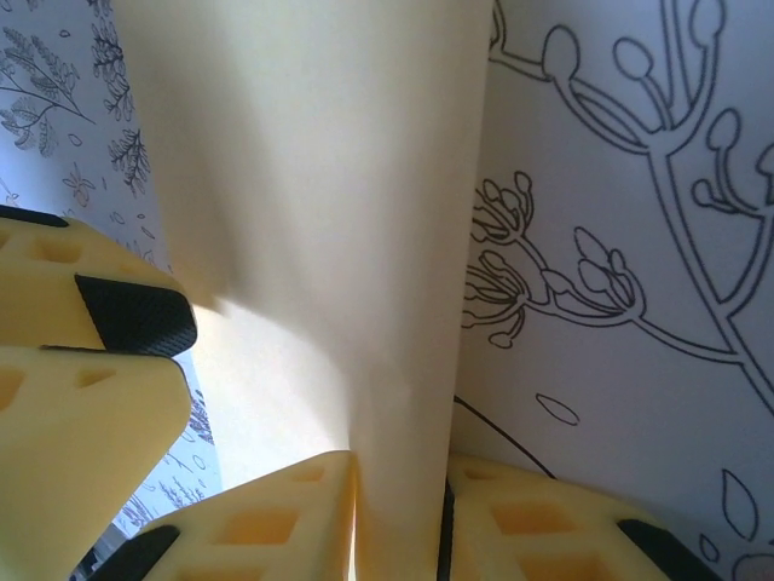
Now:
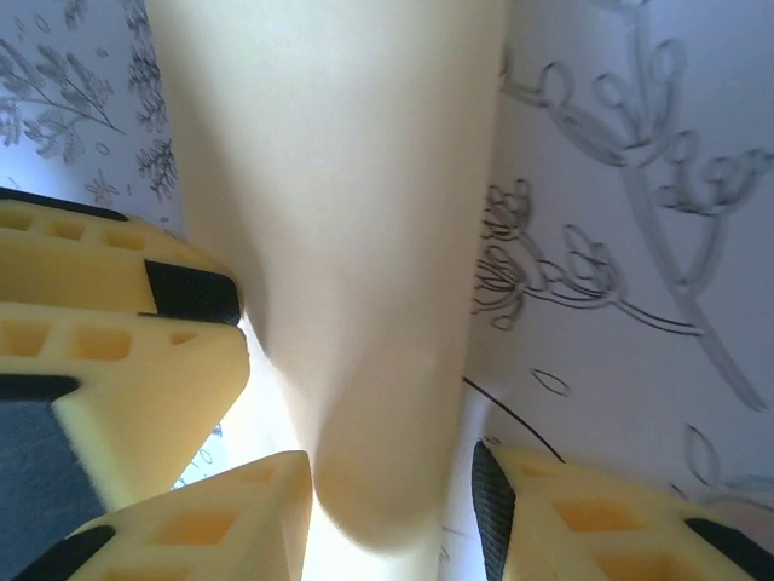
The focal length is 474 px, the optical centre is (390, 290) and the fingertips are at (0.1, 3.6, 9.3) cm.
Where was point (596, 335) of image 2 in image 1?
[612, 360]
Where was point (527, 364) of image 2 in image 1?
[530, 388]
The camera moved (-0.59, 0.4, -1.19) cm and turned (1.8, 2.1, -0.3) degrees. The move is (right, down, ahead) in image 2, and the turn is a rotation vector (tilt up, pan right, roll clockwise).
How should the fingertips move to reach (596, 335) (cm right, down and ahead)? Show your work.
Match in image 1: (612, 360)
Lens distortion: small
Without the rotation = (612, 360) rotated by (-1.8, -2.1, 0.3) degrees = (592, 375)
Parallax in y = 375 - 335 = 40 px
Pixels from centre = 375 - 290 = 85 px
Depth = (focal length · move down - pixels from centre · move ahead) / parallax = (474 · 0.4 - 85 · (-1.19)) / 40 = (189.6 - (-101.15)) / 40 = 290.75 / 40 = 7.3 cm
Right of the camera = (x - centre x) · depth / focal length = (596 - 390) · 7.3 / 474 = 3.2 cm
Down from the camera = (y - centre y) · depth / focal length = (335 - 290) · 7.3 / 474 = 0.7 cm
From the fingertips = (right, down, depth) - fingertips = (3.2, 0.7, 7.3) - (0.1, 3.6, 9.3) = (3.1, -2.9, -2.0) cm
Between the fingers? no
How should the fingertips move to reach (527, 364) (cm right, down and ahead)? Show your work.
Match in image 1: (530, 388)
Lens distortion: small
Without the rotation = (530, 388) rotated by (-1.8, -2.1, 0.3) degrees = (512, 403)
Parallax in y = 403 - 364 = 39 px
Pixels from centre = 403 - 290 = 113 px
Depth = (focal length · move down - pixels from centre · move ahead) / parallax = (474 · 0.4 - 113 · (-1.19)) / 39 = (189.6 - (-134.47)) / 39 = 324.07 / 39 = 8.3 cm
Right of the camera = (x - centre x) · depth / focal length = (527 - 390) · 8.3 / 474 = 2.4 cm
Down from the camera = (y - centre y) · depth / focal length = (364 - 290) · 8.3 / 474 = 1.3 cm
From the fingertips = (right, down, depth) - fingertips = (2.4, 1.3, 8.3) - (0.1, 3.6, 9.3) = (2.3, -2.3, -1.0) cm
Between the fingers? no
